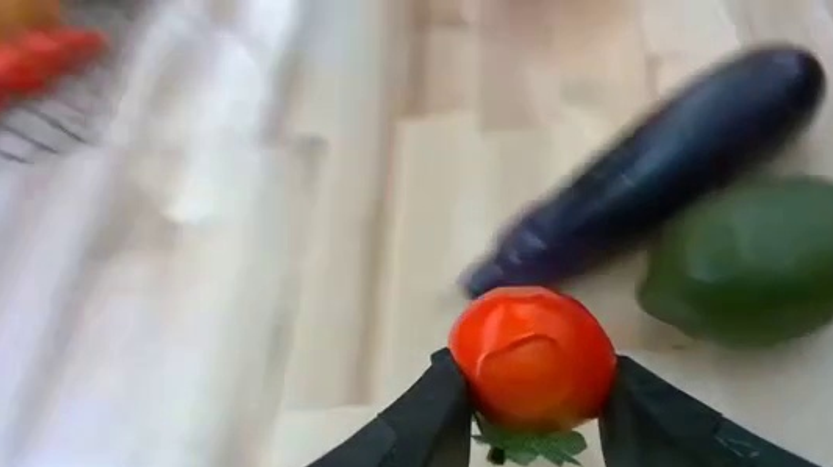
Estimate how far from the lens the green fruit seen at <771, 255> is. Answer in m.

0.145 m

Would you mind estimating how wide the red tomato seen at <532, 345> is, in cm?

2.7 cm

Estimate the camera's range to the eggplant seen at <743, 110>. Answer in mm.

185 mm

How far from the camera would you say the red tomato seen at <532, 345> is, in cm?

8.9 cm

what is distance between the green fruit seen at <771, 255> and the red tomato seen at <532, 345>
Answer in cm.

9.5 cm

